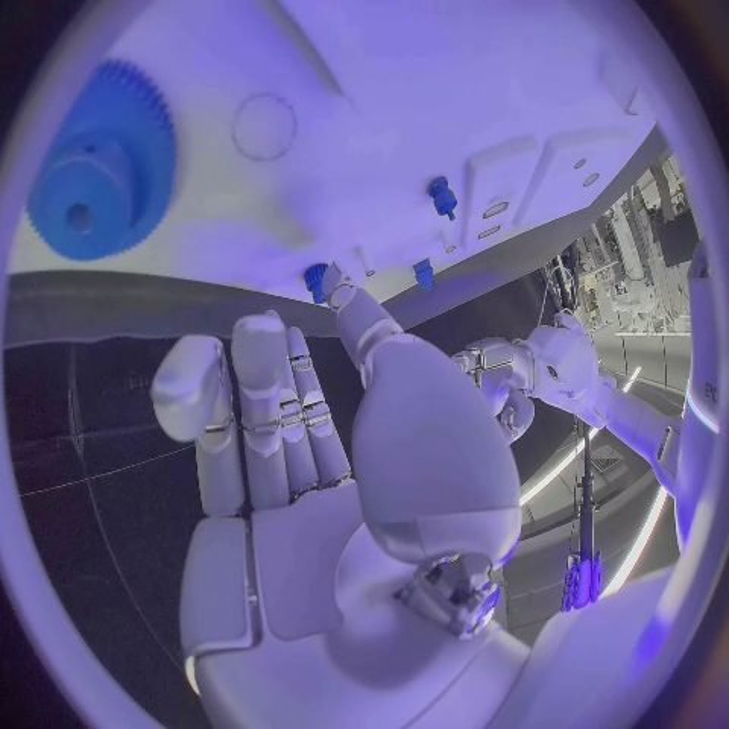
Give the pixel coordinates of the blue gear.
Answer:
(104, 160)

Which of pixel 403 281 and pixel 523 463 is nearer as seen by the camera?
pixel 403 281

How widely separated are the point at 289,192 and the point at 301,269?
0.07 meters

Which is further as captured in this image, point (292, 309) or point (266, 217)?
point (292, 309)

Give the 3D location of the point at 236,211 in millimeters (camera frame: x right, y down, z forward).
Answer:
(-60, -60, 80)

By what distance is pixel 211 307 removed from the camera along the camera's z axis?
0.473 feet

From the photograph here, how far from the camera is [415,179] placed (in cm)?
10.1

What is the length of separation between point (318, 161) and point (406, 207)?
0.239 feet

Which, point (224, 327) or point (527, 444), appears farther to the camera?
point (527, 444)

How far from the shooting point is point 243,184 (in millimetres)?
69

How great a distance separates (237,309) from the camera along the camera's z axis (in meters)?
0.17

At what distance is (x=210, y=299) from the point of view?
0.439 feet

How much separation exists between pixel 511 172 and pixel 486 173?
2.5 cm

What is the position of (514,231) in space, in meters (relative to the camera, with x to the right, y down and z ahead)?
(0.194, -0.131, 0.189)

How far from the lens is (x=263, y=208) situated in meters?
0.09

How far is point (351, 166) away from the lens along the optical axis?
83 mm

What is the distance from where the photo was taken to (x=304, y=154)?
0.225 feet

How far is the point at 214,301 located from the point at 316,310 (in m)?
0.12
